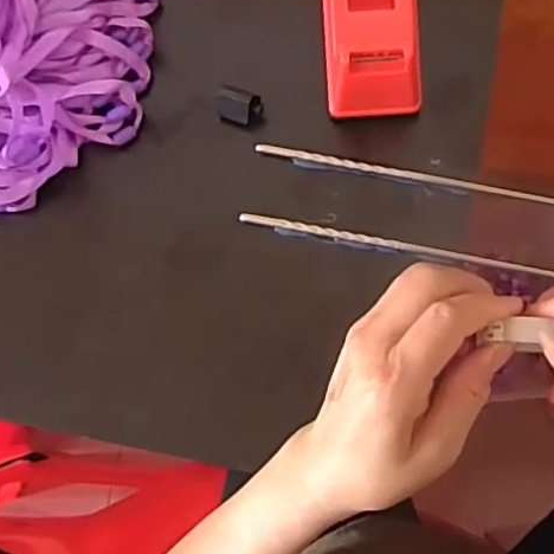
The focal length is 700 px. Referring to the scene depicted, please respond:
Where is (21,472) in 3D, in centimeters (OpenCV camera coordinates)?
(-39.3, 30.3, 113.2)

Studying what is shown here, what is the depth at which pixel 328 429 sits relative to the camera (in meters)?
0.344

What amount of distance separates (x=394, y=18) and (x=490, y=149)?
0.720 meters

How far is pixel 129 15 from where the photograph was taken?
0.477 m

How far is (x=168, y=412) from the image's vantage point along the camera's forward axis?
0.451 meters

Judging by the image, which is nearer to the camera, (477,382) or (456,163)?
(477,382)

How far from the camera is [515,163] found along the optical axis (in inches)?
45.31

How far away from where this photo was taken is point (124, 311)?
46.2 centimetres

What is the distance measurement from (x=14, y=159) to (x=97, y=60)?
0.282 feet

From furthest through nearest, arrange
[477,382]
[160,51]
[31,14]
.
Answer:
[160,51]
[31,14]
[477,382]

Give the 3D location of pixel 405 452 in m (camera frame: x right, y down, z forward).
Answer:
(0.058, 0.079, 0.313)

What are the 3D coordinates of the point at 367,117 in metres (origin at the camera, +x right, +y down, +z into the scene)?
(0.062, -0.109, 0.468)

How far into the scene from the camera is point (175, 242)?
1.513 feet

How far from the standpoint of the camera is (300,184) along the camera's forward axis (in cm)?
45.5

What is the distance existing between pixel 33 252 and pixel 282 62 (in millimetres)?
215

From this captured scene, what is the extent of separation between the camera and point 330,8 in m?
0.429

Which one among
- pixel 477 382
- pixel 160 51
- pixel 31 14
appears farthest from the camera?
pixel 160 51

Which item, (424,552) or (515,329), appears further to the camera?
(424,552)

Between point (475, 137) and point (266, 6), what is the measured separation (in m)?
0.182

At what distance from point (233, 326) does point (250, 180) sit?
0.315 ft

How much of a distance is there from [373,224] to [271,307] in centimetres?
8.5

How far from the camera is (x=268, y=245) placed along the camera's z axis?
0.449m

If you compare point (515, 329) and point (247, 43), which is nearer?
point (515, 329)
